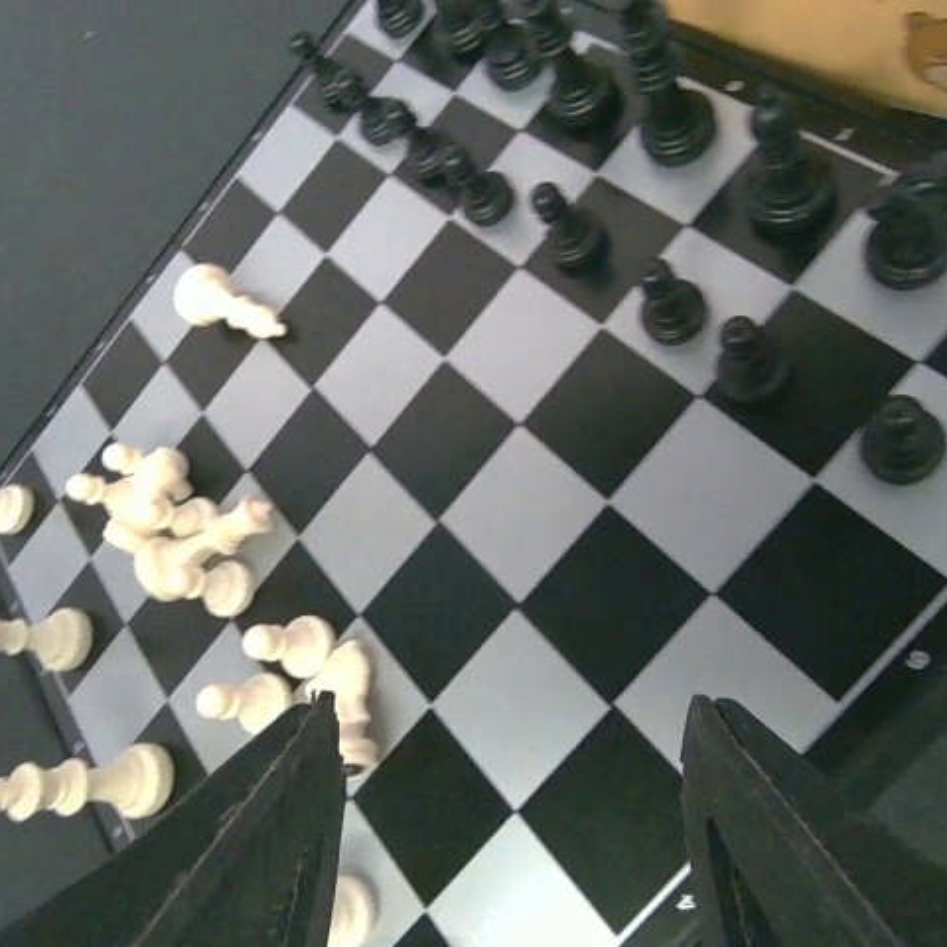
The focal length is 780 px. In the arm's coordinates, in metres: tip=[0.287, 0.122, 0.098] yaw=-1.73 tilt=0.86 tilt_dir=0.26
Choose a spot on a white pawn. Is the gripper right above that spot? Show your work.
White pawn: at (4, 508)
Where the gripper would land: (663, 736)
Error right in the image ≈ -0.228 m
Error up in the image ≈ 0.075 m
Image right, in the arm's axes = (cos(yaw), sin(yaw)) = (cos(-1.73), sin(-1.73)) = (-0.159, -0.987)
Image up, in the arm's axes = (-sin(yaw), cos(yaw)) = (0.987, -0.159)
Move = error right * image right + error up * image up = -0.228 * (-0.159, -0.987) + 0.075 * (0.987, -0.159) = (0.110, 0.213) m
Target = tip + move = (0.287, 0.122) + (0.110, 0.213) = (0.397, 0.335) m
Distance to move = sqrt(0.110^2 + 0.213^2) = 0.240 m
Lined up (within 0.02 m)? 0.240 >= 0.02, so no
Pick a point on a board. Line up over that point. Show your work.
Board: at (565, 543)
Where the gripper would land: (663, 736)
Error right in the image ≈ -0.020 m
Error up in the image ≈ 0.043 m
Image right, in the arm's axes = (cos(yaw), sin(yaw)) = (cos(-1.73), sin(-1.73)) = (-0.159, -0.987)
Image up, in the arm's axes = (-sin(yaw), cos(yaw)) = (0.987, -0.159)
Move = error right * image right + error up * image up = -0.020 * (-0.159, -0.987) + 0.043 * (0.987, -0.159) = (0.046, 0.013) m
Target = tip + move = (0.287, 0.122) + (0.046, 0.013) = (0.333, 0.135) m
Distance to move = sqrt(0.046^2 + 0.013^2) = 0.048 m
Lined up to begin with (within 0.02 m)? 0.048 >= 0.02, so no
